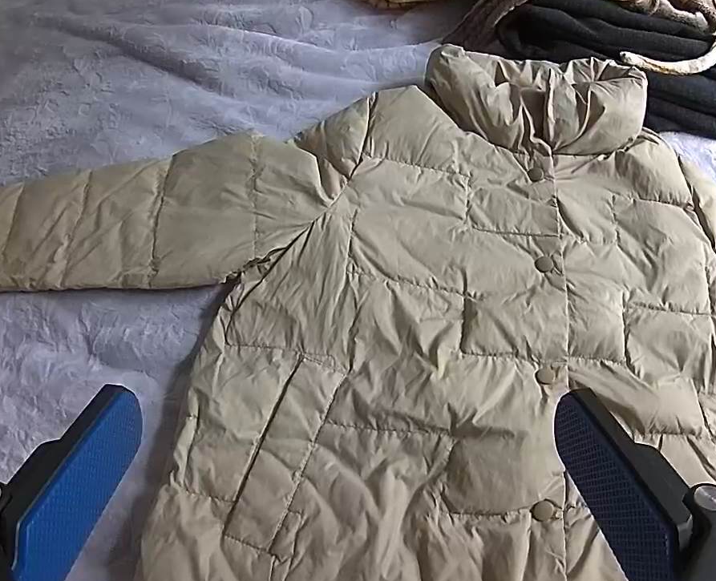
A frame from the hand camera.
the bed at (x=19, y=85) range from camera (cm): 59.0
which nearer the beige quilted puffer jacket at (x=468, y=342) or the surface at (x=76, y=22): beige quilted puffer jacket at (x=468, y=342)
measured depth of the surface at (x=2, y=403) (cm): 36.3
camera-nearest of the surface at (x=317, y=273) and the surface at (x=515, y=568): surface at (x=515, y=568)
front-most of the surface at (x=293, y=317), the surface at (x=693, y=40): surface at (x=293, y=317)
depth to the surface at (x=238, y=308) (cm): 39.6
